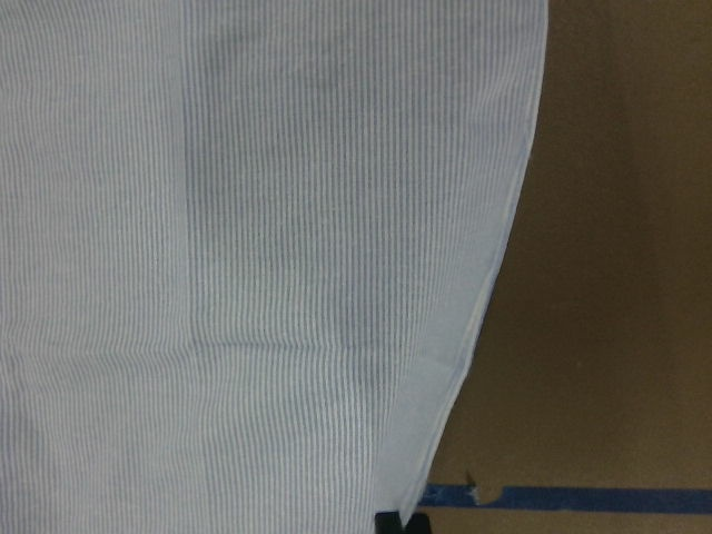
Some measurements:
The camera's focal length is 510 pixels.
From the viewpoint of this photo, the spot at (128, 500) is 241 mm away.
When the spot at (421, 280) and the spot at (50, 384) are compared by camera distance, the farther is the spot at (50, 384).
The spot at (145, 149) sits 229 mm from the camera.
The direct distance between the spot at (421, 280) and the spot at (264, 127) works out to 93 mm.
The spot at (231, 207) appears at a camera distance of 224 mm.
